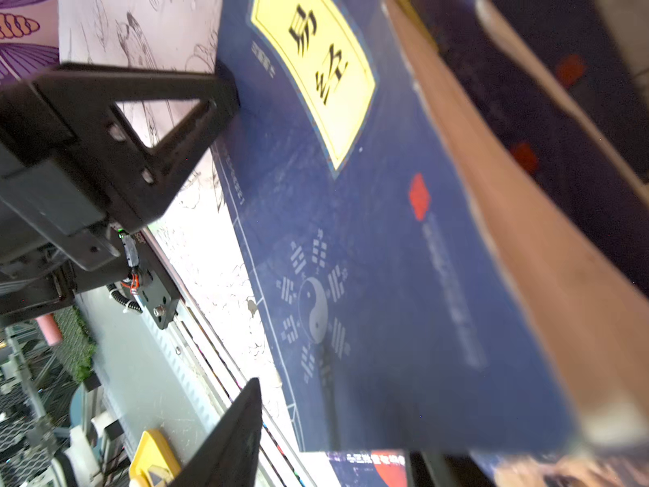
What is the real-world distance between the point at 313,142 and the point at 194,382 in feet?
1.084

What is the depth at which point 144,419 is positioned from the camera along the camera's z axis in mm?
481

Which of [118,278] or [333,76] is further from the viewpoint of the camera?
[118,278]

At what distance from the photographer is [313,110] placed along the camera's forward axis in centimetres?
9.8

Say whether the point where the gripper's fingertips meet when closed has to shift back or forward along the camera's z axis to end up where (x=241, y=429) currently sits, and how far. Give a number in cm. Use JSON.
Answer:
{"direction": "back", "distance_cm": 2.2}

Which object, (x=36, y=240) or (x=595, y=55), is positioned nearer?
(x=595, y=55)

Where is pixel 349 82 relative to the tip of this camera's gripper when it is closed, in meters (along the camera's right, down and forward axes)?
(0.009, -0.106, 0.008)

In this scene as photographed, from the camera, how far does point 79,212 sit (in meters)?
0.115

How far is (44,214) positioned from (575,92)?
20.2cm

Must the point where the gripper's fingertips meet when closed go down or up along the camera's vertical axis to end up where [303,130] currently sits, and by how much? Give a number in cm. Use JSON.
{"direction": "up", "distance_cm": 8.9}

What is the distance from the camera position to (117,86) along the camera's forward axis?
0.385 ft

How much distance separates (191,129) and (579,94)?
0.588 ft

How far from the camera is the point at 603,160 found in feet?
0.302

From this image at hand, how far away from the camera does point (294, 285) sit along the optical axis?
13.6cm

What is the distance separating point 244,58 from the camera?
0.143 metres

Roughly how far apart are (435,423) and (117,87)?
0.171 meters

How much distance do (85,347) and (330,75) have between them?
72.1 cm

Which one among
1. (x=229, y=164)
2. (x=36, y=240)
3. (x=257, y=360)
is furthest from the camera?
(x=257, y=360)

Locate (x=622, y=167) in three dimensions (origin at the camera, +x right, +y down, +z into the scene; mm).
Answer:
(100, -24, 90)

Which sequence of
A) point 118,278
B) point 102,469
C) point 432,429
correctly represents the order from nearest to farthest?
point 432,429
point 118,278
point 102,469

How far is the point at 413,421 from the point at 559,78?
0.118 meters

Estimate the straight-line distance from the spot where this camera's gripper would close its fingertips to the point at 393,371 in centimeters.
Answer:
2.5

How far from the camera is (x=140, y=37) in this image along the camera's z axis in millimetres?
244

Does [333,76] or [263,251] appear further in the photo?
[263,251]

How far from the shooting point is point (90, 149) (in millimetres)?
118

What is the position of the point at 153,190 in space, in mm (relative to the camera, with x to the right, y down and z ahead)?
(-86, -25, 139)

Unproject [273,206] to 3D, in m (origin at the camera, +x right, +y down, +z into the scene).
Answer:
(-0.026, -0.017, 0.139)
